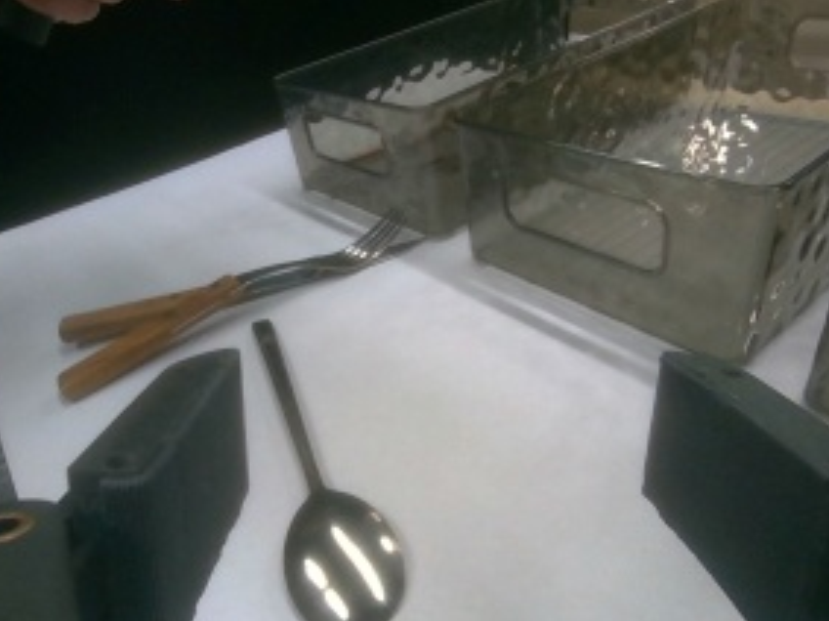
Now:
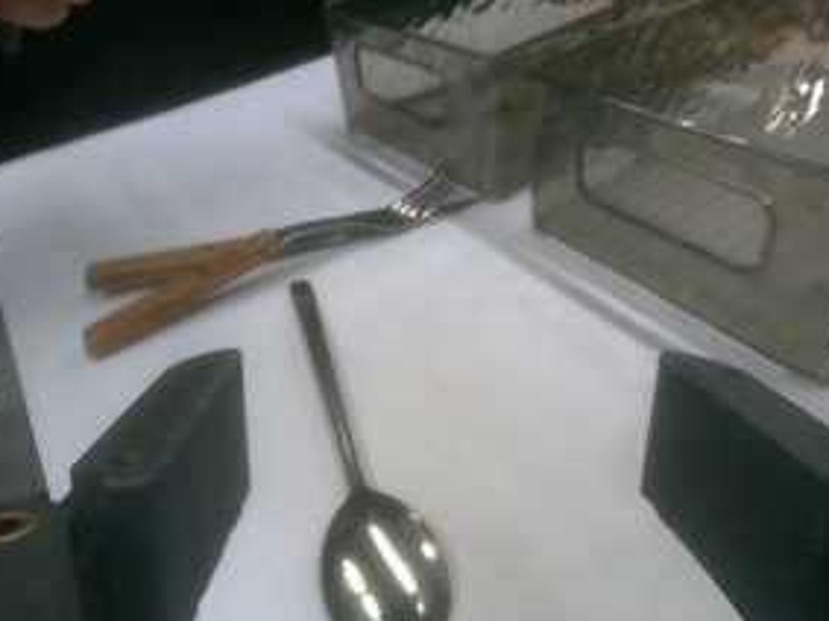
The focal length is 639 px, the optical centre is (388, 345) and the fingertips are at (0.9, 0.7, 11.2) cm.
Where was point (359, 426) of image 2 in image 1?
[318, 439]
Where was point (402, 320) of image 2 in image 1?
[356, 346]
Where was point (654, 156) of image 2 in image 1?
[566, 180]
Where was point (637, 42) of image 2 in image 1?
[551, 90]
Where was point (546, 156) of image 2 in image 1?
[478, 194]
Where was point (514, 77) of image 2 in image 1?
[444, 126]
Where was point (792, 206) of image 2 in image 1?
[679, 210]
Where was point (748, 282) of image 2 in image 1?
[660, 285]
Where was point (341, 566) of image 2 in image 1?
[303, 565]
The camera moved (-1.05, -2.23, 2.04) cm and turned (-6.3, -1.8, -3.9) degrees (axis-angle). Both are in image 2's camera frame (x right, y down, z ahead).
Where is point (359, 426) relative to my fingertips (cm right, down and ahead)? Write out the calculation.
In image 1: (318, 439)
Lens distortion: small
Without the rotation = (318, 439) rotated by (6.3, 1.8, 3.9) degrees = (335, 364)
Parallax in y = 364 − 426 = -62 px
Pixels from centre = 364 − 345 = 19 px
Depth = (focal length × move down − pixels from centre × move ahead) / parallax = (639 × (-2.23) − 19 × 2.04) / (-62) = (-1424.97 − 38.76) / (-62) = -1463.73 / (-62) = 23.6 cm
Right of the camera = (x − centre x) × depth / focal length = (359 − 388) × 23.6 / 639 = -1.1 cm
Down from the camera = (y − centre y) × depth / focal length = (426 − 345) × 23.6 / 639 = 3.0 cm
Offset = (right, down, depth) − fingertips = (-1.1, 3.0, 23.6) − (0.9, 0.7, 11.2) = (-2.0, 2.3, 12.4) cm
Is that point where the fingertips would close? no
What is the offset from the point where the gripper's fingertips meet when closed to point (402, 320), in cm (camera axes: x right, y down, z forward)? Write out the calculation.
In image 1: (356, 346)
Lens distortion: small
Without the rotation = (356, 346) rotated by (6.3, 1.8, 3.9) degrees = (378, 274)
Parallax in y = 274 − 320 = -46 px
Pixels from centre = 274 − 345 = -71 px
Depth = (focal length × move down − pixels from centre × move ahead) / parallax = (639 × (-2.23) − (-71) × 2.04) / (-46) = (-1424.97 − (-144.84)) / (-46) = -1280.13 / (-46) = 27.8 cm
Right of the camera = (x − centre x) × depth / focal length = (402 − 388) × 27.8 / 639 = 0.6 cm
Down from the camera = (y − centre y) × depth / focal length = (320 − 345) × 27.8 / 639 = -1.1 cm
Offset = (right, down, depth) − fingertips = (0.6, -1.1, 27.8) − (0.9, 0.7, 11.2) = (-0.3, -1.8, 16.6) cm
Is that point where the fingertips would close? no
